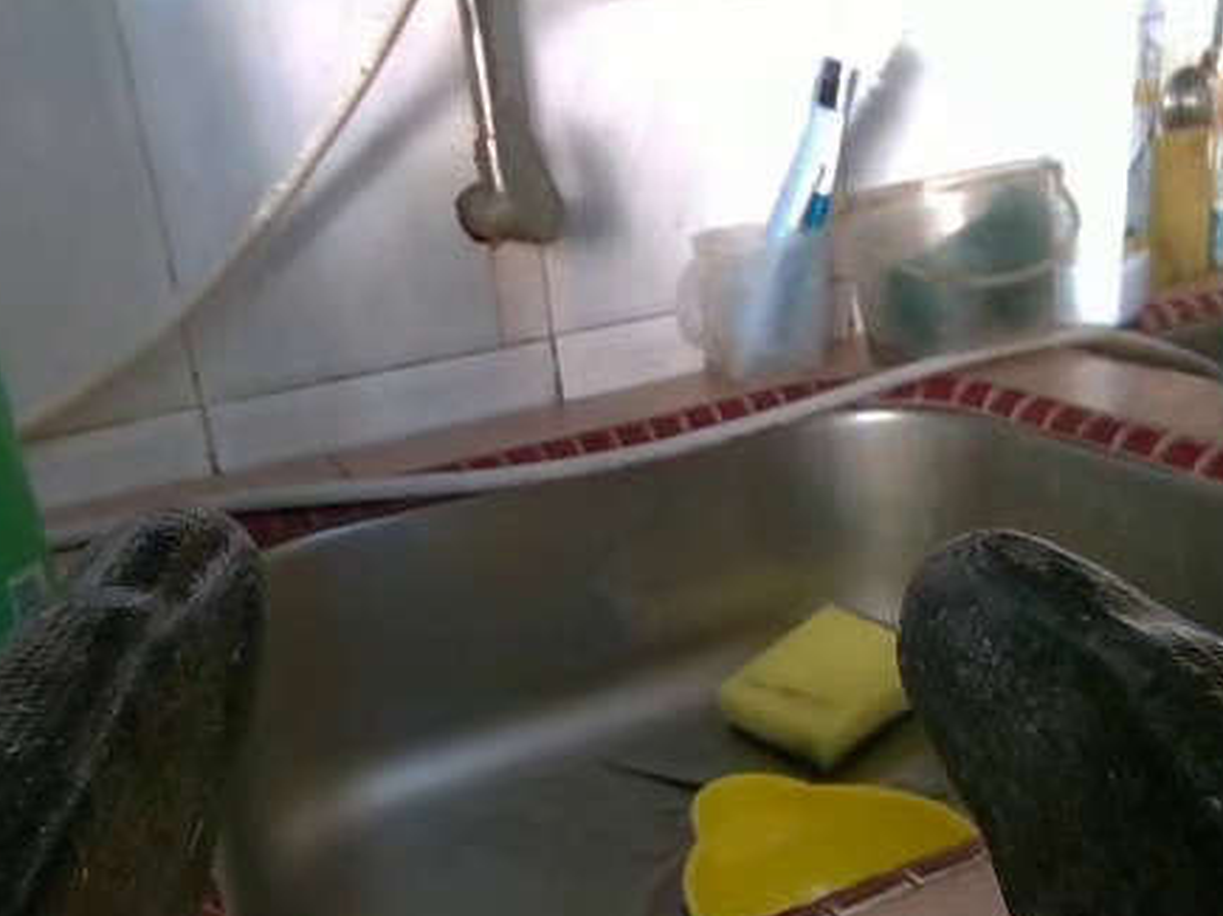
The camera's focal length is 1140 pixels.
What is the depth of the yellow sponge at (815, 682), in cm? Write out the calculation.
True size ≈ 6.7 cm
Endpoints: (782, 640), (862, 743)
Size in the image = √((862 - 782)² + (743 - 640)²) = 130 px
Depth = focal length · true size / size in the image = 1140 · 6.7 / 130 = 58.8 cm
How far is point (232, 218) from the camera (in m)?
0.538
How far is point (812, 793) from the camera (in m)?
0.431
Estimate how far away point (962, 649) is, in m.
0.093
